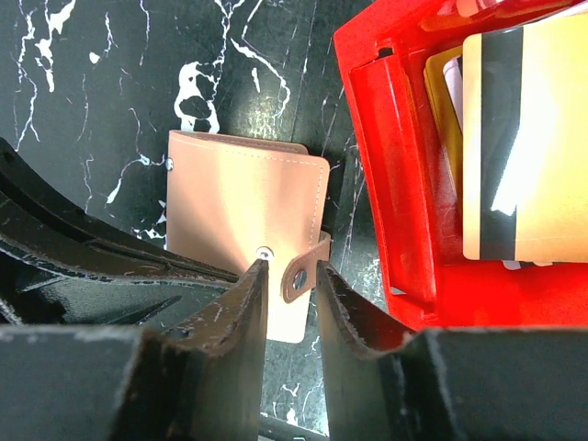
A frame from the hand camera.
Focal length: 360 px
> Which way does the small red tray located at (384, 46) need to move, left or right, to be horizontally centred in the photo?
left
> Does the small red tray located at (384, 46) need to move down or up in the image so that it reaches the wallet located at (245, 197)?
down
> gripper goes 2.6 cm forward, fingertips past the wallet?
No
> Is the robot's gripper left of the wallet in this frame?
No
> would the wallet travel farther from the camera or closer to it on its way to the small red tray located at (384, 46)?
closer
